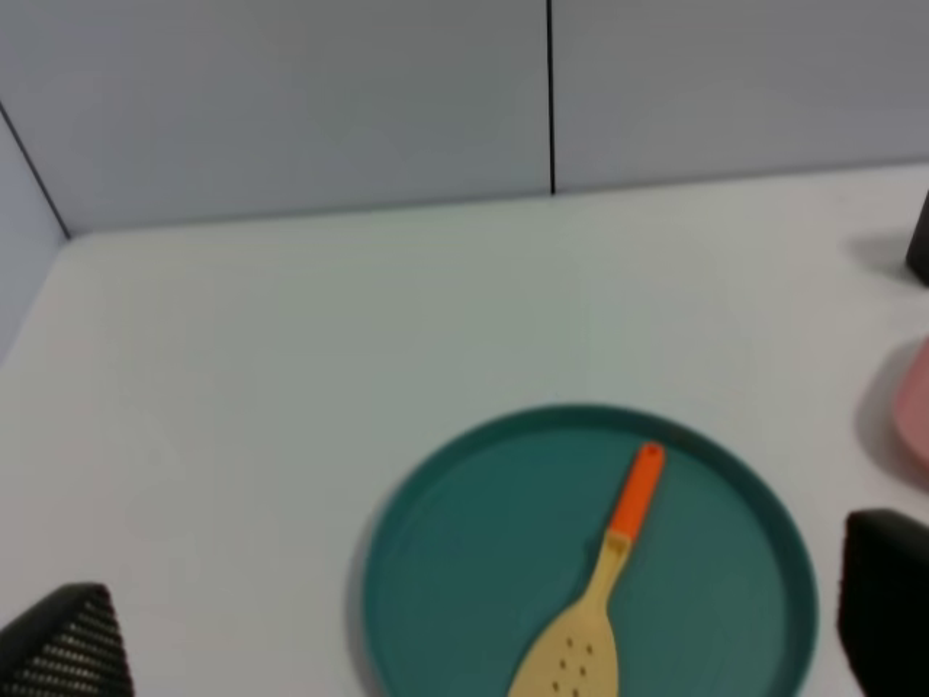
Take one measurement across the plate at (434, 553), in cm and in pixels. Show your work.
Physical span ≈ 23.0 cm
Edge pixels: (367, 551), (806, 551)
Apparent span = 806 - 367 = 439 px
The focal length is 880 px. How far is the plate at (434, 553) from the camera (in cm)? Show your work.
Depth = focal length × physical span / apparent span = 880 × 23.0 / 439 = 46.1 cm
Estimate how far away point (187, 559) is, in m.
0.506
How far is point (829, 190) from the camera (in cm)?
75.3
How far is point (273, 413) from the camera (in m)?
0.593
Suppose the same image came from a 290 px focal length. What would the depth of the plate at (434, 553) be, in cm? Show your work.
Depth = focal length × physical span / apparent span = 290 × 23.0 / 439 = 15.2 cm
